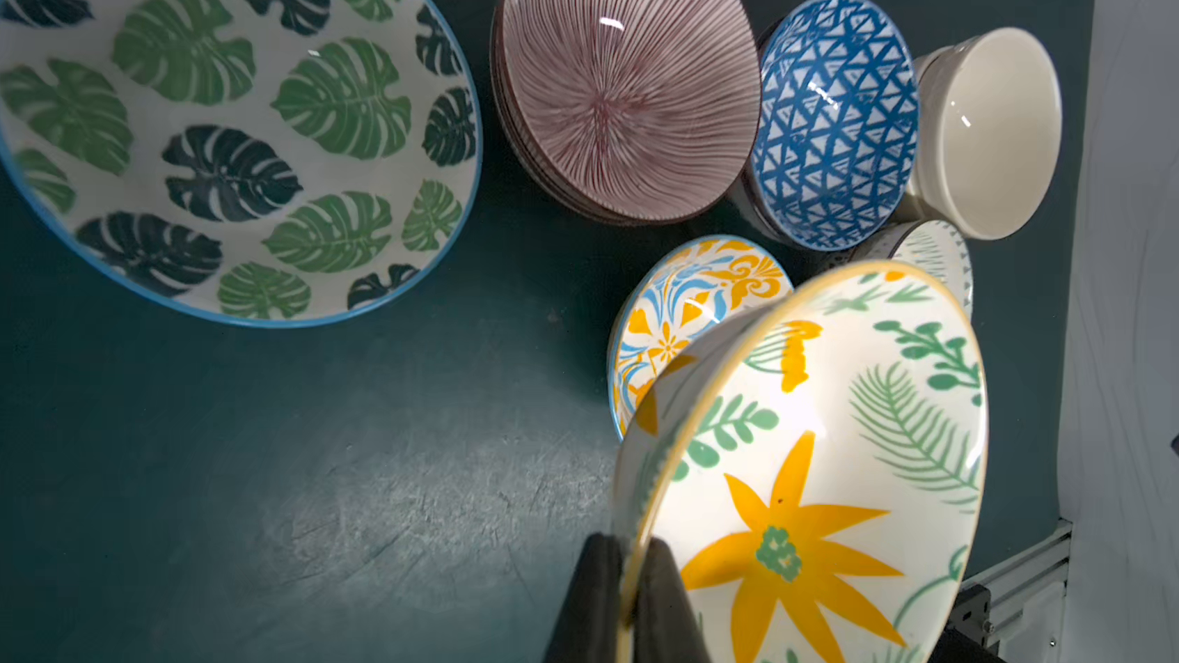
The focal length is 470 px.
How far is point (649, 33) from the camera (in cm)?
21.6
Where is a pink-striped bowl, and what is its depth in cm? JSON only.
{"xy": [624, 49], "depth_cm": 21.8}
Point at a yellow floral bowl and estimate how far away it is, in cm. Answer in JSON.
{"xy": [717, 276], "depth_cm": 23.0}
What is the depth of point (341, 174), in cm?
18.7
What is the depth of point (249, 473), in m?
0.188
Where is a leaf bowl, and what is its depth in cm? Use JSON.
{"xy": [230, 102], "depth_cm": 16.9}
